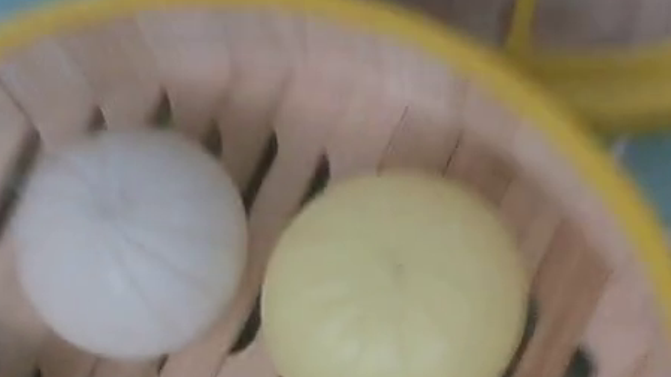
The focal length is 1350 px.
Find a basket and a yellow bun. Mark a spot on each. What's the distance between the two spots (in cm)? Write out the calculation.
Basket: pixel (325, 89), depth ≈ 31.3 cm
Yellow bun: pixel (398, 279), depth ≈ 28.4 cm
Offset across the image ≈ 4.7 cm
Depth offset = 31.3 − 28.4 = 2.9 cm
Straight-line distance = √(offset across the image² + depth offset²) = √(4.7² + 2.9²) = 5.5 cm
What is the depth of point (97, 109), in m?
0.322
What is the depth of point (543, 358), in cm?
29.3
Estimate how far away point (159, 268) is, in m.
0.289
